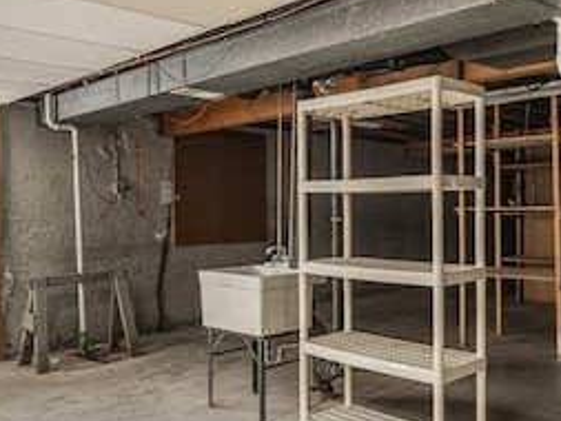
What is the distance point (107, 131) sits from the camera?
587 centimetres

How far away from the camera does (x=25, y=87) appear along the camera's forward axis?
4563 millimetres

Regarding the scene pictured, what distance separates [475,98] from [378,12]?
0.62m

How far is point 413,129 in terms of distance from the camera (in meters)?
7.22

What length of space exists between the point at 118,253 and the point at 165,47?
2.87 metres

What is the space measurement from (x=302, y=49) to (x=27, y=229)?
11.2 ft

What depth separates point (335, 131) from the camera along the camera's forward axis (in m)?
4.38

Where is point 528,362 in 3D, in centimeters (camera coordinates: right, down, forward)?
(195, 120, 482)

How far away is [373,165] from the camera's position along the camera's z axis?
8950mm

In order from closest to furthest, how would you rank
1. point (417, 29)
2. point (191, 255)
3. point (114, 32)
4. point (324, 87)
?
point (417, 29), point (114, 32), point (324, 87), point (191, 255)

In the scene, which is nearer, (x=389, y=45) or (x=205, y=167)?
(x=389, y=45)

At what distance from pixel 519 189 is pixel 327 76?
4.15 m

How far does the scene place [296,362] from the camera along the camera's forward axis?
458cm

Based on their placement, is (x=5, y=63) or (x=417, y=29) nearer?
(x=417, y=29)

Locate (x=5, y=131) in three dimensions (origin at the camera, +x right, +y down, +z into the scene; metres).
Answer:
(-2.35, -0.67, 5.28)

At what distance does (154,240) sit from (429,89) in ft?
13.5

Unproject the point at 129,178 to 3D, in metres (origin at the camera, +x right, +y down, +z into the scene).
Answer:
(-1.48, -0.31, 6.05)

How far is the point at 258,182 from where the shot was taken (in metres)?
7.43

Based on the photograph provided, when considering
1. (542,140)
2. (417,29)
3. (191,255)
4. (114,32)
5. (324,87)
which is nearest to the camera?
(417,29)

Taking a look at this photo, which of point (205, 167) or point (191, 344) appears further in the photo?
point (205, 167)

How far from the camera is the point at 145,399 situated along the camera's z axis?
13.0 feet

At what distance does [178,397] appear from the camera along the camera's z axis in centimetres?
401

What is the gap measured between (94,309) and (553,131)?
14.3 ft
